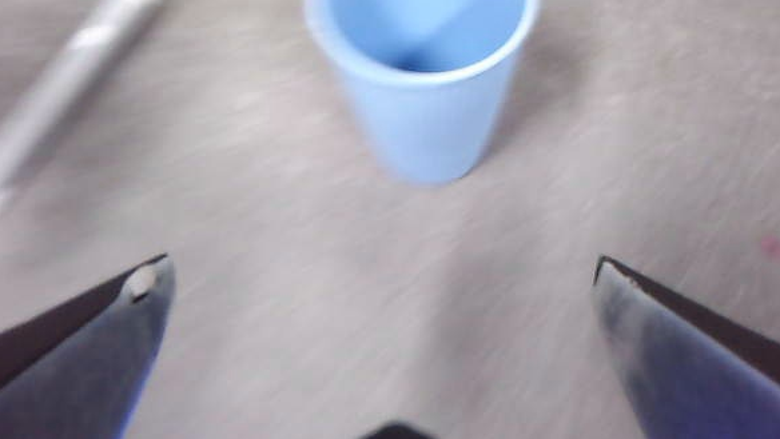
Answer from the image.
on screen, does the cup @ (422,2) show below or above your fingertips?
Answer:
above
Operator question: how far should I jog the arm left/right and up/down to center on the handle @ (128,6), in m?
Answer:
0.152 m to the left, then 0.025 m up
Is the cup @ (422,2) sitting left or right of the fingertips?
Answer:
right
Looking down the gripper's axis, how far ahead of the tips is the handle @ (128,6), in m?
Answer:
roughly 0.250 m
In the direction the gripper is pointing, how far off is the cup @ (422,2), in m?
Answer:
roughly 0.152 m
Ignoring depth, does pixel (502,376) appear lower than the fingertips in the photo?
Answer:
yes
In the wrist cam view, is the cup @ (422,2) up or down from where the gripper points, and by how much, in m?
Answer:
0.040 m up
